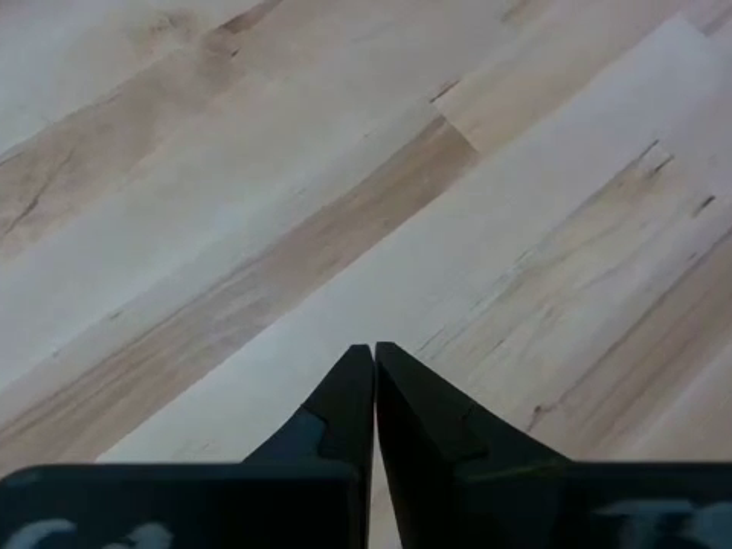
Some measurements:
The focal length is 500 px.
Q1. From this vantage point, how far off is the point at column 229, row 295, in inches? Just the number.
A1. 7.9

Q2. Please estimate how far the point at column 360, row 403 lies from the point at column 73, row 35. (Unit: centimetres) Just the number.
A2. 24.0

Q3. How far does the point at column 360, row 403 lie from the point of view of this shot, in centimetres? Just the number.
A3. 7.5

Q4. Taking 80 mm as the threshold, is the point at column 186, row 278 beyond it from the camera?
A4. Yes.

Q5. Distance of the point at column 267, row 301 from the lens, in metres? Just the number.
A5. 0.202

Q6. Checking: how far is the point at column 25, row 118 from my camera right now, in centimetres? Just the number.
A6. 20.7

